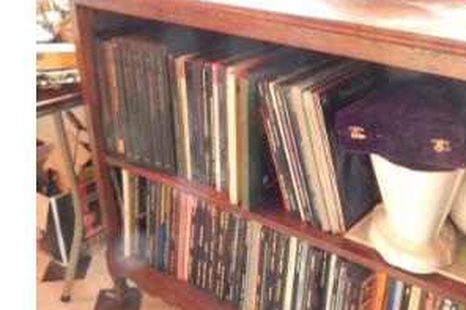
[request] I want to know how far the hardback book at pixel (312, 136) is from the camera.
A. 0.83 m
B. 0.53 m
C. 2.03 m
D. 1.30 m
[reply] D
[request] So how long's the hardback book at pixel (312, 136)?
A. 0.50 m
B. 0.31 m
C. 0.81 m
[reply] B
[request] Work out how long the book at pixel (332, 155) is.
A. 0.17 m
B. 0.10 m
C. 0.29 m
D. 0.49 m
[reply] C
